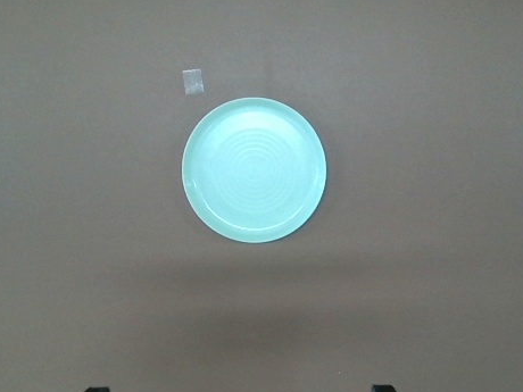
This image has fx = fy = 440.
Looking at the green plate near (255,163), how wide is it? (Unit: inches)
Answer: Around 7.3 inches.
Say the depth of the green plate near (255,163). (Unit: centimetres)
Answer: Around 57.4 centimetres.
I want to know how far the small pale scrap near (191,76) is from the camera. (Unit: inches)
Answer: Around 22.0 inches.
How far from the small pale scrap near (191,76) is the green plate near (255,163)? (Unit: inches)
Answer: Around 5.3 inches.
